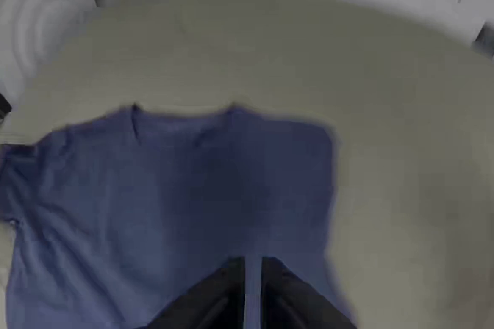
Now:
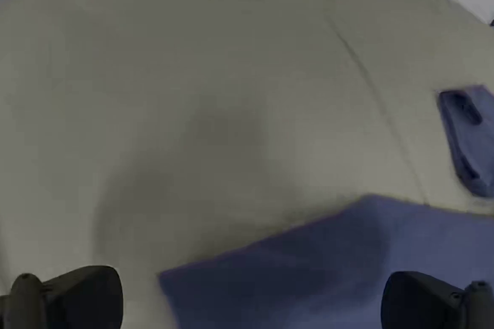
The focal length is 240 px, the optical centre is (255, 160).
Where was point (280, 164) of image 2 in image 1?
[373, 127]
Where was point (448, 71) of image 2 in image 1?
[436, 86]
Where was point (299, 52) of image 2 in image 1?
[366, 83]
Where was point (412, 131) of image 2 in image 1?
[417, 117]
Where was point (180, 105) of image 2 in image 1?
[331, 105]
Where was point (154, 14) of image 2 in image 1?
[290, 57]
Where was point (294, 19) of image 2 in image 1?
[358, 64]
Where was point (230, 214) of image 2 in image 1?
[363, 143]
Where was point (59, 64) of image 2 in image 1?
[249, 79]
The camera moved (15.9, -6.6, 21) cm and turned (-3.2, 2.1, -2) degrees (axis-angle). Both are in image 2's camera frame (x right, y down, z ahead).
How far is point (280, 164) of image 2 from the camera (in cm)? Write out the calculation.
Match in image 1: (373, 127)
Lens distortion: too large to triangulate
Depth ≈ 13.9 cm
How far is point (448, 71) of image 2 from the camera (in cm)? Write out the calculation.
Match in image 1: (436, 86)
Lens distortion: too large to triangulate
Depth ≈ 22.5 cm
